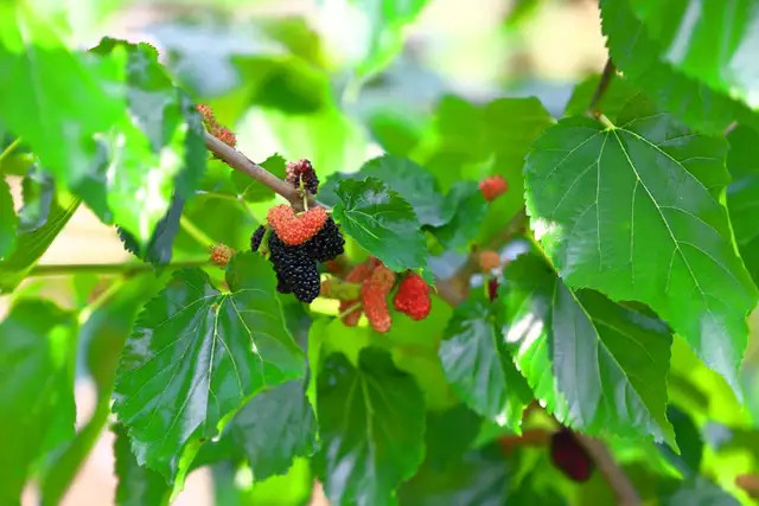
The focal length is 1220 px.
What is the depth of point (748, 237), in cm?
45.4
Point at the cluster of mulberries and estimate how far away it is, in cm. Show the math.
Location: (380, 294)
Endpoints: (340, 301), (428, 296)
Apparent size = √((428 - 340)² + (301 - 296)²) = 88 px
True size ≈ 3.2 cm
Distance from the camera = focal length · true size / apparent size = 1220 · 3.2 / 88 = 44.4 cm
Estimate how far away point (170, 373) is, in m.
0.403
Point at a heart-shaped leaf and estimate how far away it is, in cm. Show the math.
Location: (201, 360)
Endpoints: (134, 450), (269, 268)
Apparent size = √((269 - 134)² + (450 - 268)²) = 227 px
True size ≈ 7.5 cm
Distance from the camera = focal length · true size / apparent size = 1220 · 7.5 / 227 = 40.3 cm
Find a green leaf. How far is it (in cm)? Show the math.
Location: (644, 225)
Endpoints: (556, 126), (744, 348)
Apparent size = √((744 - 556)² + (348 - 126)²) = 291 px
True size ≈ 9.7 cm
Distance from the camera = focal length · true size / apparent size = 1220 · 9.7 / 291 = 40.7 cm
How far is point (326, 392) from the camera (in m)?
0.484
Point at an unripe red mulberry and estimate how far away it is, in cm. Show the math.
Location: (377, 298)
Endpoints: (377, 331), (380, 264)
Apparent size = √((380 - 377)² + (331 - 264)²) = 67 px
True size ≈ 2.4 cm
Distance from the camera = focal length · true size / apparent size = 1220 · 2.4 / 67 = 43.7 cm
